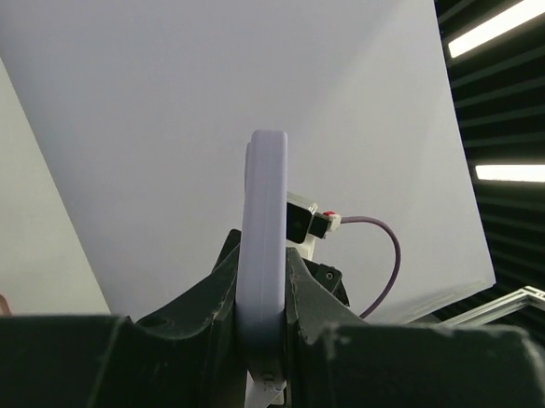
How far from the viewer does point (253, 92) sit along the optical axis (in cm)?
82.1

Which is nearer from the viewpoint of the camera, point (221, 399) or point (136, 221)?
point (221, 399)

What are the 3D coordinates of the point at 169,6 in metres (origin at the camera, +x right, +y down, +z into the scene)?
(-0.216, -0.416, 0.777)

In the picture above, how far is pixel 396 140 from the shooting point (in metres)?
0.892

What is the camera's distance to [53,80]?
754 millimetres

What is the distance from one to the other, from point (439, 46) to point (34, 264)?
96.7 cm

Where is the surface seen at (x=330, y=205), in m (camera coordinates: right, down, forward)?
(0.140, 0.003, 0.877)

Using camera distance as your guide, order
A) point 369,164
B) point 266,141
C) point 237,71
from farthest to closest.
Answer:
point 369,164 > point 237,71 > point 266,141

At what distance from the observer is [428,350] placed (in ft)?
0.103

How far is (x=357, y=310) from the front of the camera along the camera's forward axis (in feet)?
3.017

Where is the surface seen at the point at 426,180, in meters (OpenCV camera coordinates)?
(0.390, -0.060, 0.917)

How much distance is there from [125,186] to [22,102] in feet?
0.844

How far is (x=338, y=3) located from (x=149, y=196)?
1.987 feet

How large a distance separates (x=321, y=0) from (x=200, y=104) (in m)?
0.362

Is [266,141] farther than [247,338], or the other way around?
[266,141]

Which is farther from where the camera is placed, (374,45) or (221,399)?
(374,45)

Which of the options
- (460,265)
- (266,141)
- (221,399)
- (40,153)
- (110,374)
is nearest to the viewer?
(110,374)

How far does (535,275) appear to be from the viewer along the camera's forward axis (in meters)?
2.417

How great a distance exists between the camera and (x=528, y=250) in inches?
94.75

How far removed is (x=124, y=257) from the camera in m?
0.800

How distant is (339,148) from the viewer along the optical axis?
869mm

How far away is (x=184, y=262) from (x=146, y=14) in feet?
1.748

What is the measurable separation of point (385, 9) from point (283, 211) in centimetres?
91.8
